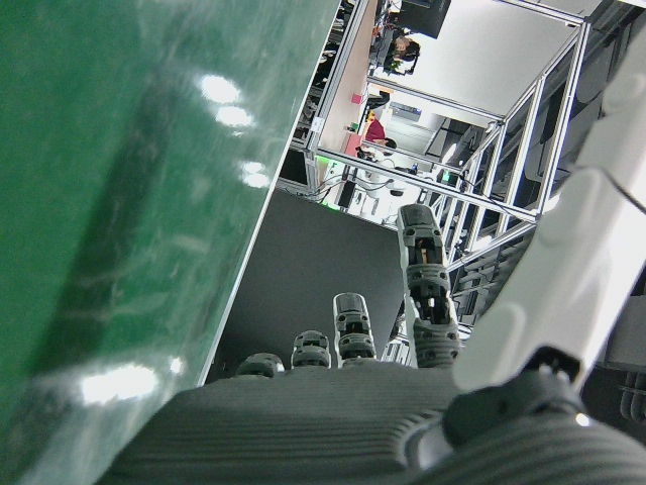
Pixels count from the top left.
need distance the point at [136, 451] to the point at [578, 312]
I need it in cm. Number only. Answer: 7.2
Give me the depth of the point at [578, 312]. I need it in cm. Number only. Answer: 6.9
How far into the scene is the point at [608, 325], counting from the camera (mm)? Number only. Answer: 70
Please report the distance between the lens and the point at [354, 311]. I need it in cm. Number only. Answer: 24.0
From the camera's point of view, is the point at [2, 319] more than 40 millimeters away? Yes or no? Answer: yes
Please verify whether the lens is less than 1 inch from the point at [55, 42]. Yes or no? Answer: no
